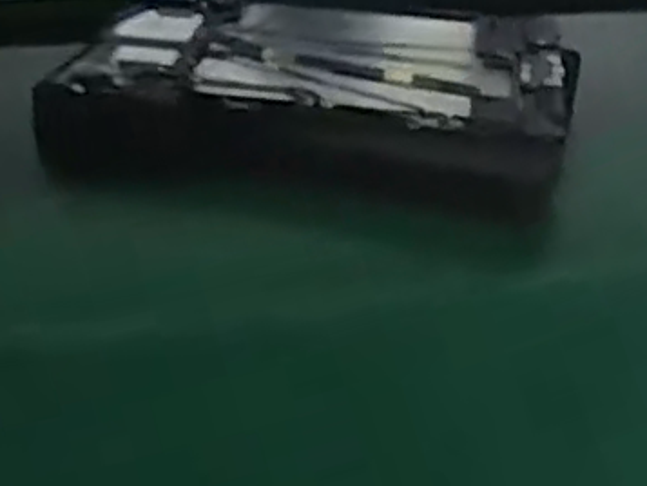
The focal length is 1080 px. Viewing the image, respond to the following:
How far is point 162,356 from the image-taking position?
0.500 m

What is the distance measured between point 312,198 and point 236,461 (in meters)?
0.129

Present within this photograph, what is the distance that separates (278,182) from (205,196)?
35mm

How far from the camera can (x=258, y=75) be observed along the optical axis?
0.532 metres

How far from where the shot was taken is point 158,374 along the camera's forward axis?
49.8cm

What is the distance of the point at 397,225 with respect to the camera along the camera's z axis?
1.654ft

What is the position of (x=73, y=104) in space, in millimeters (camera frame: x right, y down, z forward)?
(-115, -63, 505)

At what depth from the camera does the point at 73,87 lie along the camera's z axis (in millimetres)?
510

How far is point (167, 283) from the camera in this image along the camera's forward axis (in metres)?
0.517

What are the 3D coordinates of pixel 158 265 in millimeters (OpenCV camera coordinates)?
(-78, 11, 516)

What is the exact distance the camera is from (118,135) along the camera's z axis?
50.8cm

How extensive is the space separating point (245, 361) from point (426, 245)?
4.07 inches

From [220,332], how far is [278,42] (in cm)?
15.6

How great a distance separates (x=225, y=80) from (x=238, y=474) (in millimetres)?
188

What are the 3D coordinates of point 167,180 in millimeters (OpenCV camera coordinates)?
(-73, -29, 513)

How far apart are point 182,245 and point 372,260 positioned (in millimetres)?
91

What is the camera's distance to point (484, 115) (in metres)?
0.502

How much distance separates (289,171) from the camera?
0.510 m
